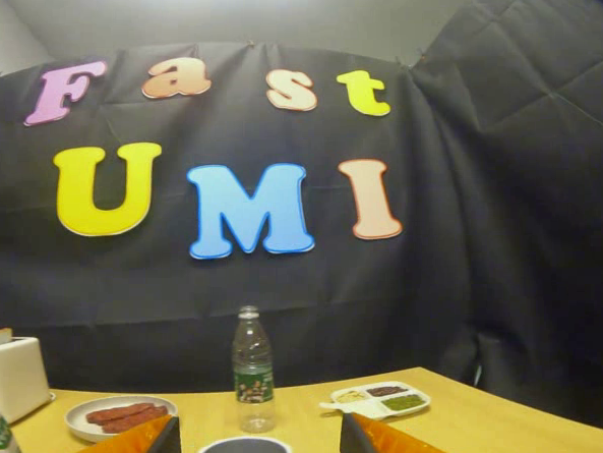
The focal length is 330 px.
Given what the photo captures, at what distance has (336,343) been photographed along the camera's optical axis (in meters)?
0.847

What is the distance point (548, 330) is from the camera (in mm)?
733

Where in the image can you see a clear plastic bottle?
(252, 367)

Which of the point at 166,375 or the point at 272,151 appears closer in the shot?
the point at 166,375

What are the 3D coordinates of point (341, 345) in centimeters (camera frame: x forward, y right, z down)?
(84.9, 11.4, 36.5)

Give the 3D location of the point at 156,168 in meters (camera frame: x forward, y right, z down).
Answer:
(0.843, -0.387, -0.197)

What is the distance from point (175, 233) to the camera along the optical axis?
0.813 metres

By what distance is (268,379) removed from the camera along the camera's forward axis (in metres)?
0.440

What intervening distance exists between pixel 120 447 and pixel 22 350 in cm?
55.8

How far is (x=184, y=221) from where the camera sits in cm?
82.7

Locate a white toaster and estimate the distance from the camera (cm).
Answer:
(5,374), 32.8 cm

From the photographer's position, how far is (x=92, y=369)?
25.55 inches

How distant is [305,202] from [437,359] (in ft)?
2.238

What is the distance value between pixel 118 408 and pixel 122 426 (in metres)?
0.080

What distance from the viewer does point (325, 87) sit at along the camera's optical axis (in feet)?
3.504

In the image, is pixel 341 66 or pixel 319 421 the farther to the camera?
pixel 341 66

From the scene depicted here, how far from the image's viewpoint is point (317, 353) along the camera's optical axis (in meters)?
0.826

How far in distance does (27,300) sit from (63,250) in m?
0.188

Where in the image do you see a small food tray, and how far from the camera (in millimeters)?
(378, 400), 476 millimeters

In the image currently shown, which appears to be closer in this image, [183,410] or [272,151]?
[183,410]
